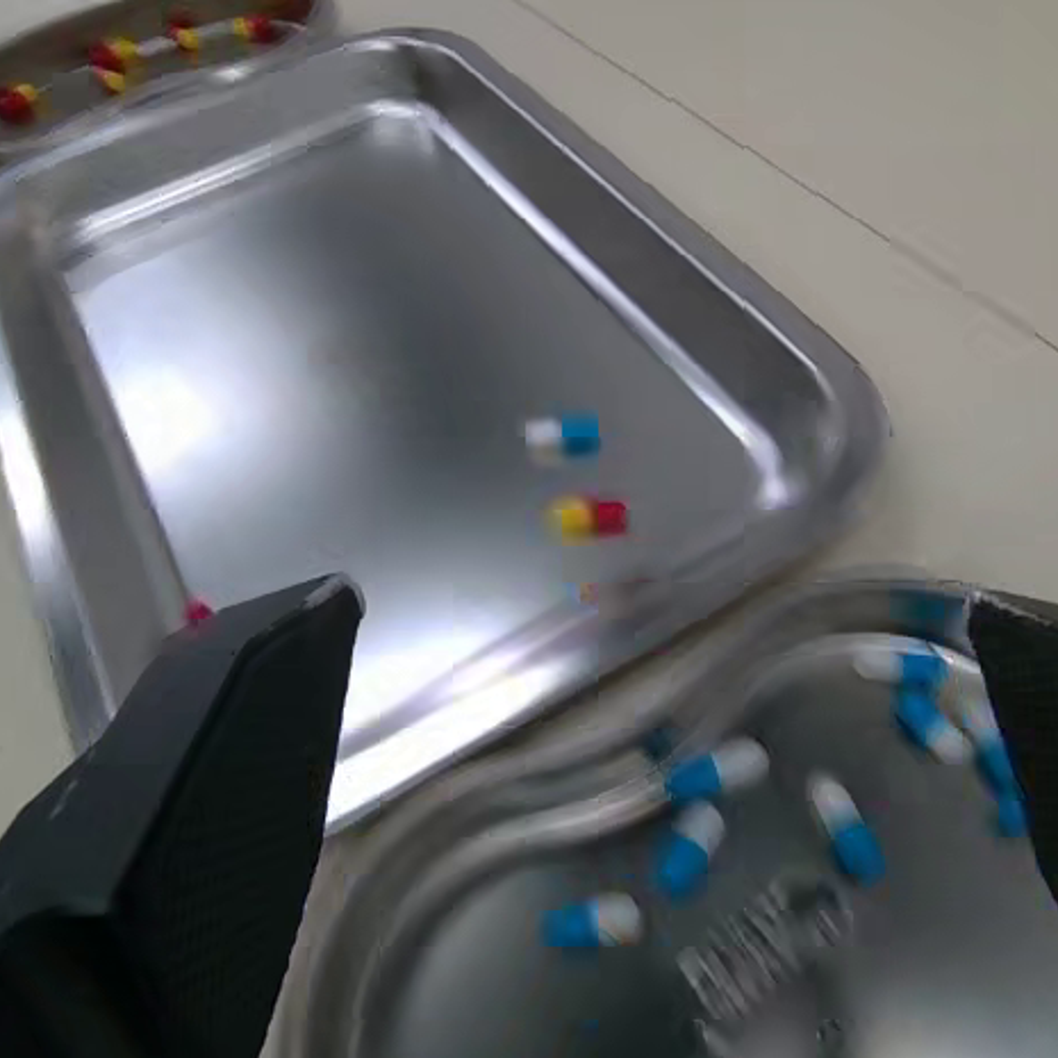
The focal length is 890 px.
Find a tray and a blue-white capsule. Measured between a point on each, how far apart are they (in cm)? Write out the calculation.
Tray: at (276, 308), depth ≈ 31.1 cm
Blue-white capsule: at (606, 920), depth ≈ 18.3 cm
Gap in the image plane ≈ 19.8 cm
Depth gap = 31.1 - 18.3 = 12.8 cm
Straight-line distance = √(gap in the image plane² + depth gap²) = √(19.8² + 12.8²) = 23.6 cm
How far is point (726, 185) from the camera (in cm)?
32.9
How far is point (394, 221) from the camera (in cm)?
33.2
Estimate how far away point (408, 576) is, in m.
0.244
